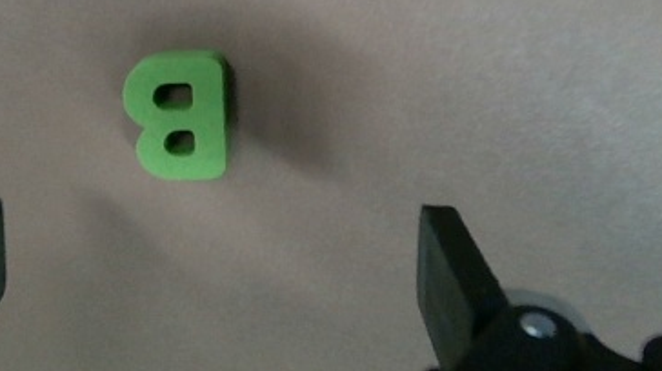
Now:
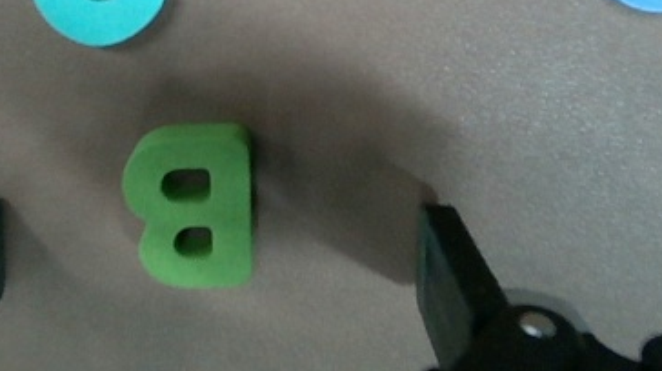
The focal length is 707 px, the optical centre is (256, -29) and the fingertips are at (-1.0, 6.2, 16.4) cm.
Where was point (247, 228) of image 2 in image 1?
[222, 132]
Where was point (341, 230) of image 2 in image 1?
[298, 135]
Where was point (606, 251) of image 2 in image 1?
[517, 156]
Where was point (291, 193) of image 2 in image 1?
[257, 102]
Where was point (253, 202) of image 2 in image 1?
[227, 111]
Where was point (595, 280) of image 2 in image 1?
[510, 180]
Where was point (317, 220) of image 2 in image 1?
[279, 127]
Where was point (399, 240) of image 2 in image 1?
[346, 147]
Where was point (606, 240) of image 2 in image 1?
[517, 147]
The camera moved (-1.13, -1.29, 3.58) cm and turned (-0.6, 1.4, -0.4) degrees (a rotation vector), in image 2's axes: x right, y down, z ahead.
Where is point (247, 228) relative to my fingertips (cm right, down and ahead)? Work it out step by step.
Match in image 1: (222, 132)
Lens distortion: small
With the camera's turn undone = (222, 132) rotated by (0.6, -1.4, 0.4) degrees = (204, 124)
Shift in y = 124 − 228 = -104 px
Pixels from centre = 124 − (-29) = 153 px
Depth = (focal length × move down − pixels from centre × move ahead) / shift = (707 × (-1.29) − 153 × 3.58) / (-104) = (-912.03 − 547.74) / (-104) = -1459.77 / (-104) = 14.0 cm
Right of the camera = (x − centre x) × depth / focal length = (247 − 256) × 14.0 / 707 = -0.2 cm
Down from the camera = (y − centre y) × depth / focal length = (228 − (-29)) × 14.0 / 707 = 5.1 cm
From the fingertips = (right, down, depth) − fingertips = (-0.2, 5.1, 14.0) − (-1.0, 6.2, 16.4) = (0.8, -1.1, -2.4) cm
Between the fingers? maybe
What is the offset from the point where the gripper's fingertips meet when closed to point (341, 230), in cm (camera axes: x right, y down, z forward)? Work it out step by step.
Match in image 1: (298, 135)
Lens distortion: small
With the camera's turn undone = (298, 135) rotated by (0.6, -1.4, 0.4) degrees = (279, 127)
Shift in y = 127 − 230 = -103 px
Pixels from centre = 127 − (-29) = 156 px
Depth = (focal length × move down − pixels from centre × move ahead) / shift = (707 × (-1.29) − 156 × 3.58) / (-103) = (-912.03 − 558.48) / (-103) = -1470.51 / (-103) = 14.3 cm
Right of the camera = (x − centre x) × depth / focal length = (341 − 256) × 14.3 / 707 = 1.7 cm
Down from the camera = (y − centre y) × depth / focal length = (230 − (-29)) × 14.3 / 707 = 5.2 cm
From the fingertips = (right, down, depth) − fingertips = (1.7, 5.2, 14.3) − (-1.0, 6.2, 16.4) = (2.7, -1.0, -2.1) cm
Between the fingers? maybe
